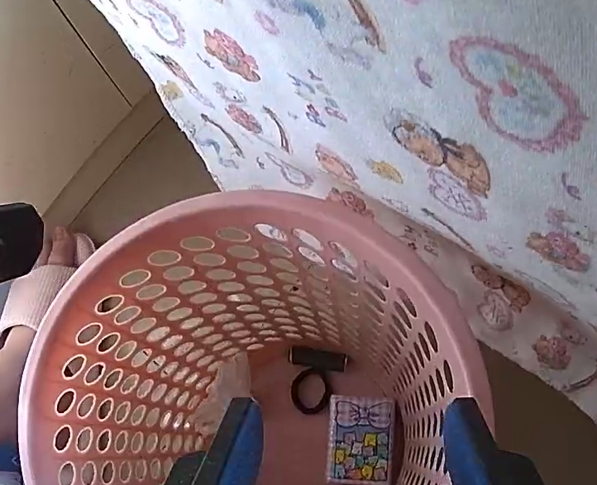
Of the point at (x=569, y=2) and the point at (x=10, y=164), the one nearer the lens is the point at (x=569, y=2).
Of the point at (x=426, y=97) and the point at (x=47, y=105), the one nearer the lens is the point at (x=426, y=97).
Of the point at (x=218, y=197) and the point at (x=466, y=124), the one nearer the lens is the point at (x=466, y=124).
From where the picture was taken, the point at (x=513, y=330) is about 27.0 cm away.
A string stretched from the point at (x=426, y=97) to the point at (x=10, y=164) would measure 42.4 cm.
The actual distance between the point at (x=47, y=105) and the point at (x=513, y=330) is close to 42.7 cm.
